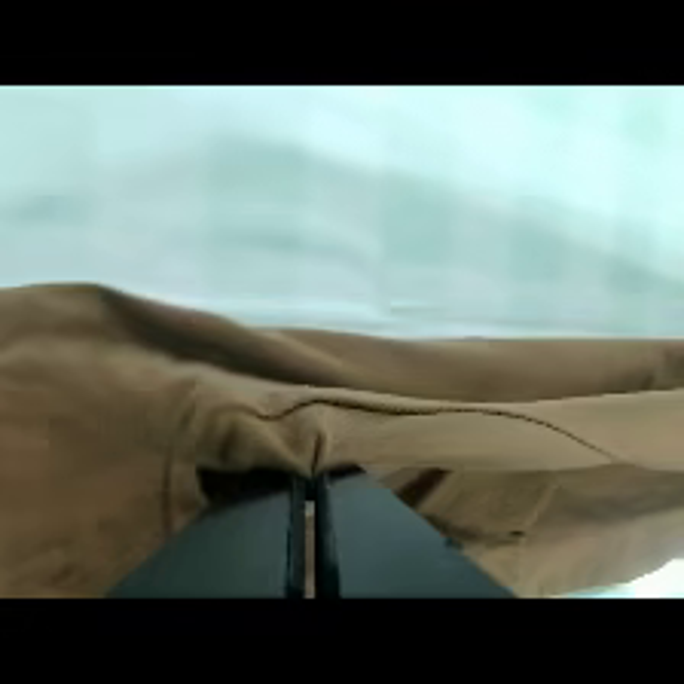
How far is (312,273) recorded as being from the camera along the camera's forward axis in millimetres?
281

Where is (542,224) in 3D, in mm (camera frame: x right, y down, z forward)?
(106, -62, 350)

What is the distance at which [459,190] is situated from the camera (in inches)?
12.52

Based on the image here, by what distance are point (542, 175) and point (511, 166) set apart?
2.1cm

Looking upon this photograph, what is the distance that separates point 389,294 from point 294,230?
2.07 inches

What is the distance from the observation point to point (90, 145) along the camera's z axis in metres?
0.23

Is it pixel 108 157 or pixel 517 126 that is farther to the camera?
pixel 517 126

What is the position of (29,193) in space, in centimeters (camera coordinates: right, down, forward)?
(-8.7, -4.8, 22.1)

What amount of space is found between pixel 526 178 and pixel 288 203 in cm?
13.1

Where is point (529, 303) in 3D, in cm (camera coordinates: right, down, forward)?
(10.1, -2.4, 35.2)

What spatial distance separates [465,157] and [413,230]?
4.3 centimetres

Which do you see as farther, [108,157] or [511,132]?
[511,132]

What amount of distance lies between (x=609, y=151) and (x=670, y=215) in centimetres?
6.5

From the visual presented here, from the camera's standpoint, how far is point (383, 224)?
0.30 m

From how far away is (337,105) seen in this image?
279 millimetres

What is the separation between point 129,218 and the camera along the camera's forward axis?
0.782ft

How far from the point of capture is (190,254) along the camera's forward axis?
25.2cm

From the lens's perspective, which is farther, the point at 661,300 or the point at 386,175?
the point at 661,300

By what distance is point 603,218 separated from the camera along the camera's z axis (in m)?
0.38

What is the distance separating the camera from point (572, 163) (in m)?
0.36

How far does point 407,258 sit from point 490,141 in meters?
0.07
